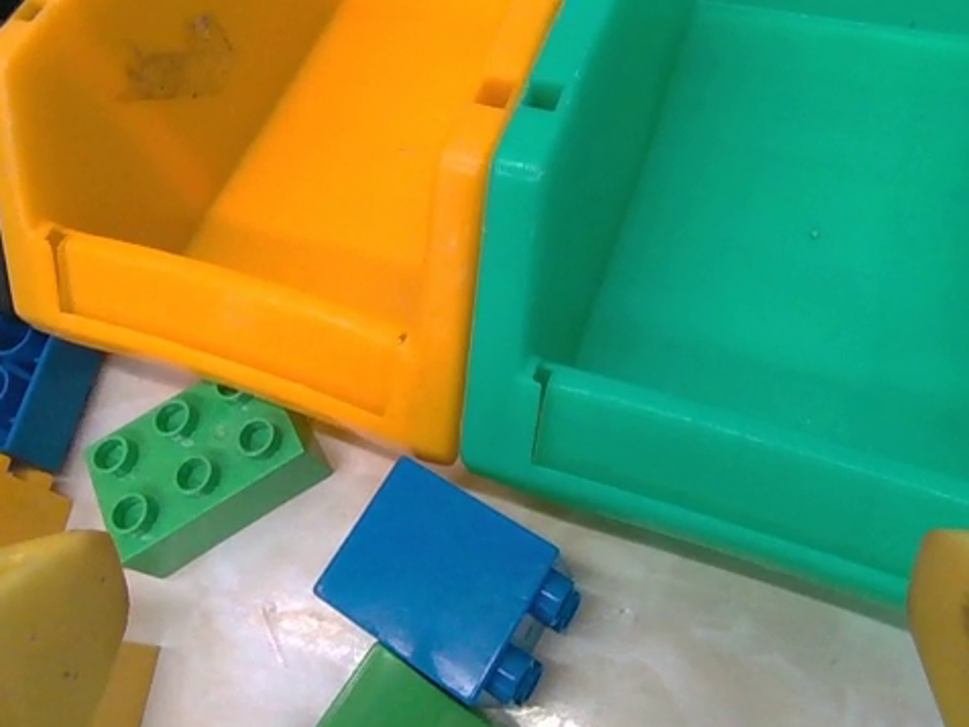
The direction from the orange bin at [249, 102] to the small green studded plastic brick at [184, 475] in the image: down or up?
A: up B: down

B

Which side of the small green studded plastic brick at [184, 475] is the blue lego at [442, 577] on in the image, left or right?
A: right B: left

A

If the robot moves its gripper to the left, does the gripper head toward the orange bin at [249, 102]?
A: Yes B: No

A

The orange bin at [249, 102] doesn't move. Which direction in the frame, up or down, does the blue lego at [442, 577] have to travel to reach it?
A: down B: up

B

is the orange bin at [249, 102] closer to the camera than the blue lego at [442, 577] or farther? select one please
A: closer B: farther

B

